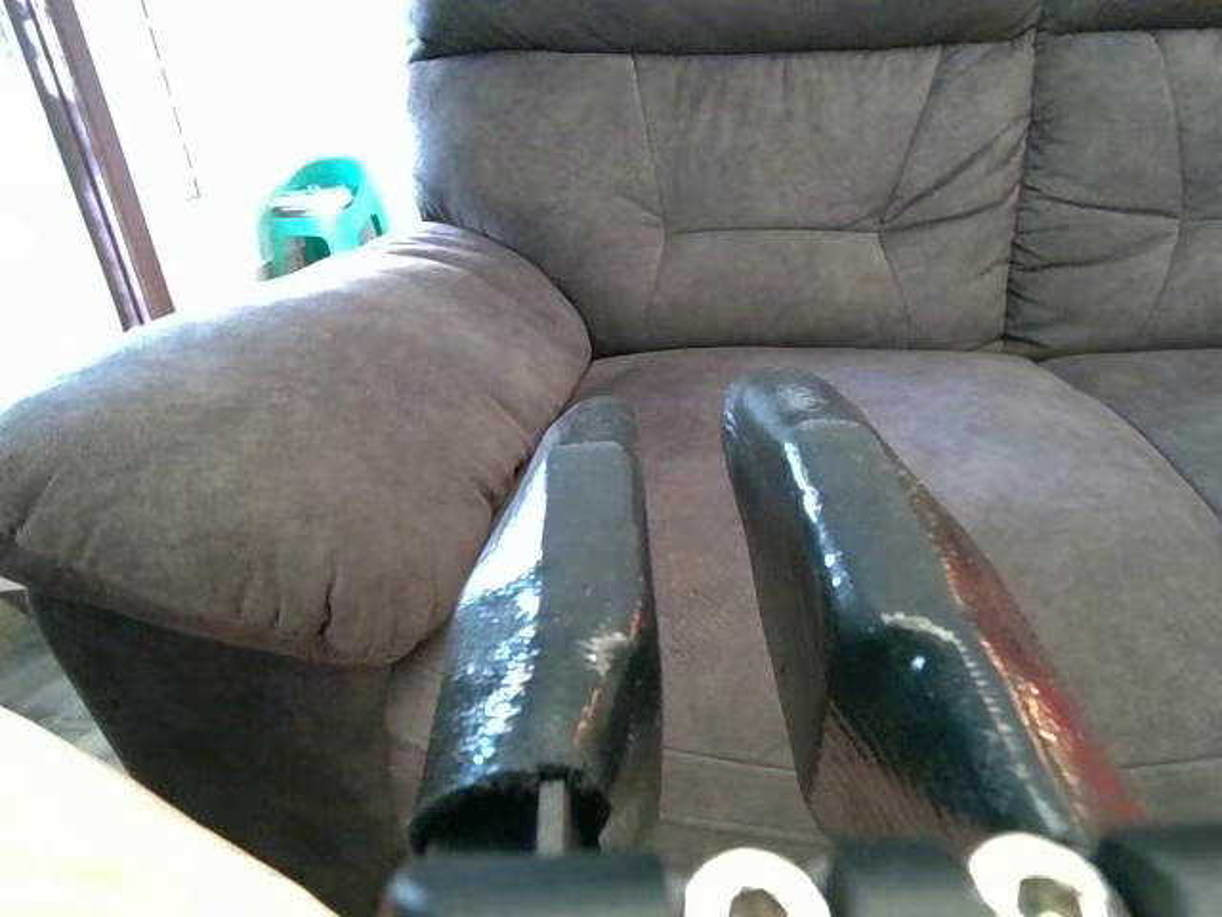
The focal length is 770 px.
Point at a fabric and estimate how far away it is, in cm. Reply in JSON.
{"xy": [277, 476], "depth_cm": 38.5}
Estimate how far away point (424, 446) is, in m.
0.460
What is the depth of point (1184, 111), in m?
0.751
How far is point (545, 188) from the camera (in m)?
0.809
